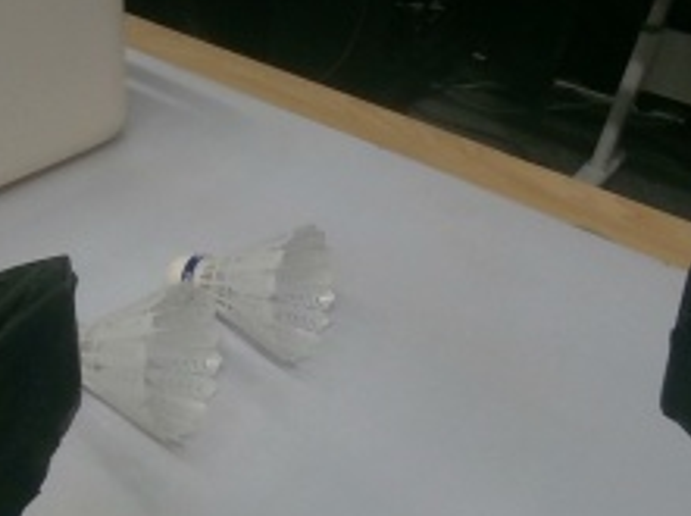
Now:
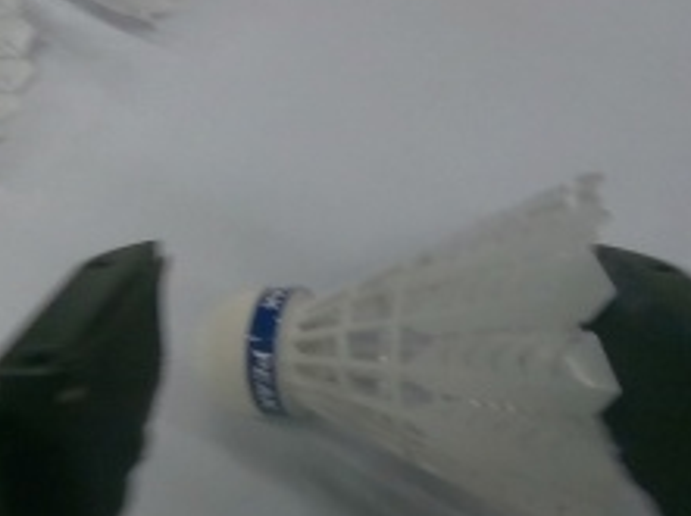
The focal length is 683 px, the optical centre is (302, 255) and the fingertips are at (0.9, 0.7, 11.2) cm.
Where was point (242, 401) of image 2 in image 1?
out of view
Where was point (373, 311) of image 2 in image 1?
out of view
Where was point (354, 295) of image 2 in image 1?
out of view
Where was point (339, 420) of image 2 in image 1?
out of view
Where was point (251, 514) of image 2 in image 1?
out of view
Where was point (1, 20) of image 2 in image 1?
[204, 350]
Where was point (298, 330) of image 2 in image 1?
out of view
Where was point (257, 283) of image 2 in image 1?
out of view
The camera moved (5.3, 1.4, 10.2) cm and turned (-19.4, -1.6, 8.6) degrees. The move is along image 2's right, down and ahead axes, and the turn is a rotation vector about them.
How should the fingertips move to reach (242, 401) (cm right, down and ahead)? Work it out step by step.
Match in image 1: out of view, so can't triangulate
Depth by eye ≈ 13.4 cm
Right of the camera = (x - centre x) * depth / focal length = (242 - 302) * 13.4 / 683 = -1.2 cm
Down from the camera = (y - centre y) * depth / focal length = (401 - 255) * 13.4 / 683 = 2.9 cm
From the fingertips = (right, down, depth) - fingertips = (-1.2, 2.9, 13.4) - (0.9, 0.7, 11.2) = (-2.1, 2.2, 2.2) cm
Between the fingers? no
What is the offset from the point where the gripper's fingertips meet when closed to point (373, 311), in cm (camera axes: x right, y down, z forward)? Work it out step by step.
Match in image 1: out of view, so can't triangulate
Depth by eye ≈ 10.7 cm
Right of the camera = (x - centre x) * depth / focal length = (373 - 302) * 10.7 / 683 = 1.1 cm
Down from the camera = (y - centre y) * depth / focal length = (311 - 255) * 10.7 / 683 = 0.9 cm
From the fingertips = (right, down, depth) - fingertips = (1.1, 0.9, 10.7) - (0.9, 0.7, 11.2) = (0.2, 0.2, -0.5) cm
Between the fingers? yes
